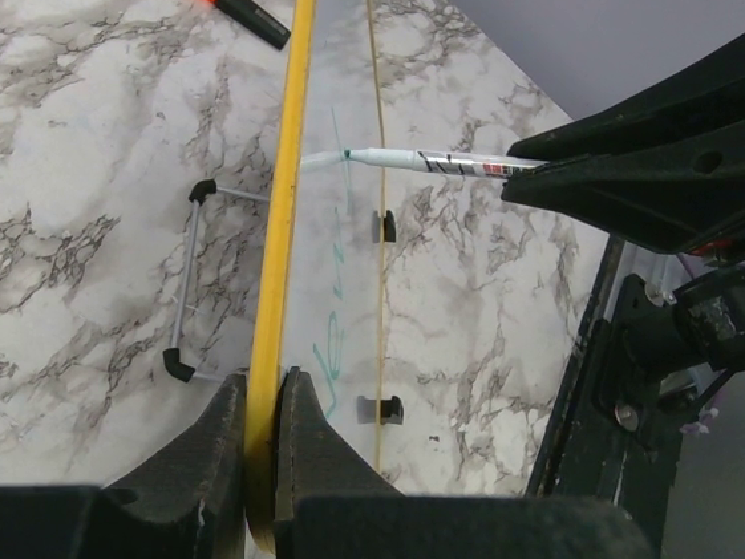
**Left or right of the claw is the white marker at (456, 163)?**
right

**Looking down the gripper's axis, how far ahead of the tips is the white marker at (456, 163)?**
about 5 in

